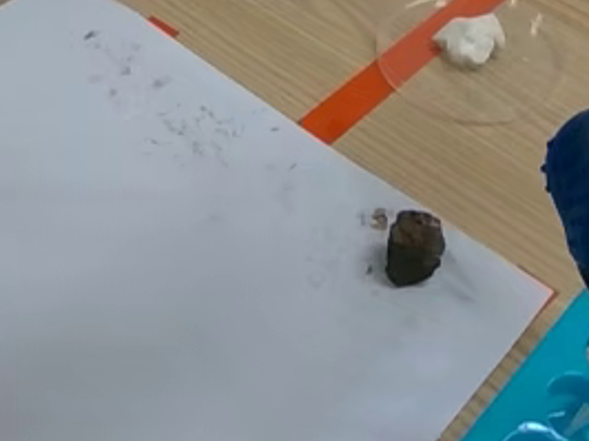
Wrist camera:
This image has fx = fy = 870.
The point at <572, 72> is 0.0 centimeters above the table.
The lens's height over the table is 29.2 centimeters.
